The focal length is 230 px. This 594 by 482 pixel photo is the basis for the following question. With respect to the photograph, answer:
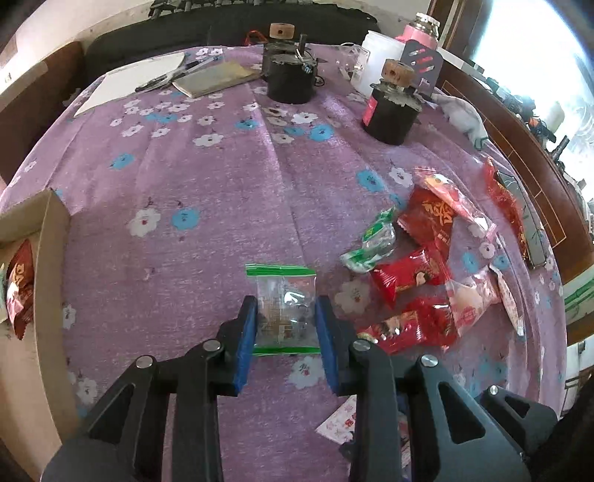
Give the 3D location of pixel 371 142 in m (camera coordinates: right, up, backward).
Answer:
(0.092, 0.109, -0.218)

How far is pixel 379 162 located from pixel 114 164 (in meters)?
0.26

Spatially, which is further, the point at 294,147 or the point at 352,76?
the point at 352,76

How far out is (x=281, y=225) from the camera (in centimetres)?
15.4

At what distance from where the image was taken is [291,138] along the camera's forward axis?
19.7 cm

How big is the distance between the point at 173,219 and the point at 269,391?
126mm

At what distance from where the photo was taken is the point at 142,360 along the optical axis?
6.3 cm

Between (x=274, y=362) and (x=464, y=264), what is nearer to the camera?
(x=274, y=362)

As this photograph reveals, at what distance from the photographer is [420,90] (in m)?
0.22

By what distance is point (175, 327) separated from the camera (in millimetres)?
115

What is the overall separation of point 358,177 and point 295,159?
56 mm

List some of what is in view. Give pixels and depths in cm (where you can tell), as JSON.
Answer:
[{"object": "red snack", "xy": [19, 289]}, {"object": "cardboard box", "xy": [52, 260]}, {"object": "purple cloth", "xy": [223, 185], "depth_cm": 16.4}, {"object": "clear green-edged packet", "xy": [284, 306]}, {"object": "sachet", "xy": [340, 423], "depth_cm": 9.9}, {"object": "green-white wrapper", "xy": [371, 245], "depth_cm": 13.7}]

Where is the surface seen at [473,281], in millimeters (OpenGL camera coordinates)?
(145, -30, -132)

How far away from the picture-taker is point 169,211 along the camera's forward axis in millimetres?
148

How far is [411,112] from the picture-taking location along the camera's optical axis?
0.19 metres

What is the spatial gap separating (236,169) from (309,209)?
0.07m

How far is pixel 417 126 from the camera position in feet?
0.82

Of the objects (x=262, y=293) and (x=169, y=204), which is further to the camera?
(x=169, y=204)
